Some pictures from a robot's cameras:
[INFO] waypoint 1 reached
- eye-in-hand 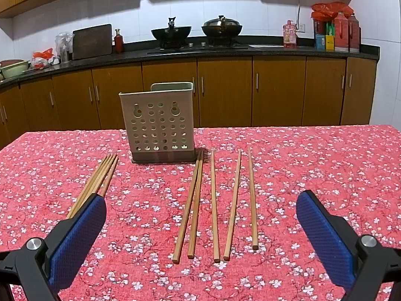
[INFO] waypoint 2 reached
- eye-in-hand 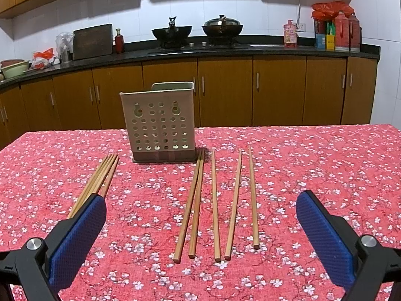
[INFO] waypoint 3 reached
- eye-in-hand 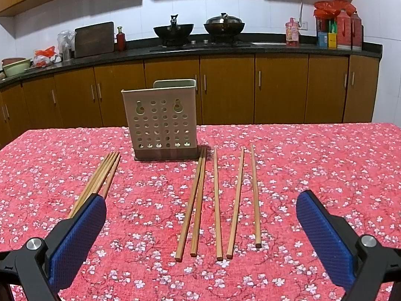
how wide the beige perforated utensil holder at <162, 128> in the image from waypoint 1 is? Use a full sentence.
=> From the image, the width of the beige perforated utensil holder at <162, 128> in the image from waypoint 1 is estimated at 130 millimeters.
